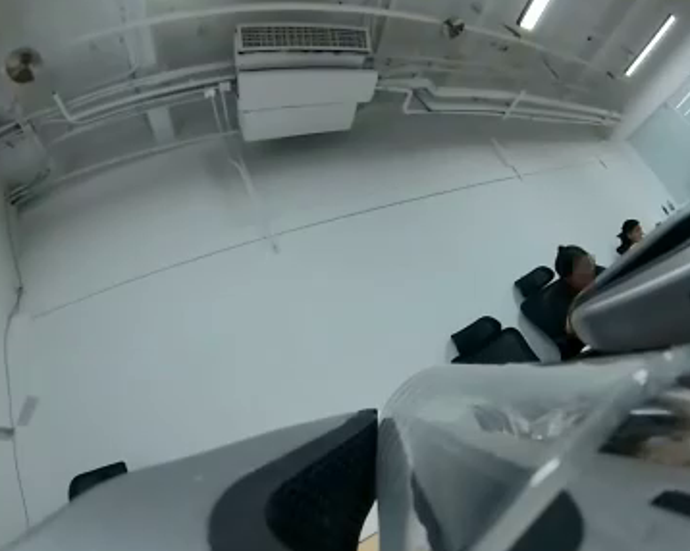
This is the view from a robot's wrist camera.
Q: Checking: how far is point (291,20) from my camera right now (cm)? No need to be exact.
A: 171 centimeters
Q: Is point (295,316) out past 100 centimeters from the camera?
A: yes
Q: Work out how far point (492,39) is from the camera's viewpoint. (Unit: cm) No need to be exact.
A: 259 centimeters
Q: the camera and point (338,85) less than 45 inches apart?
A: no
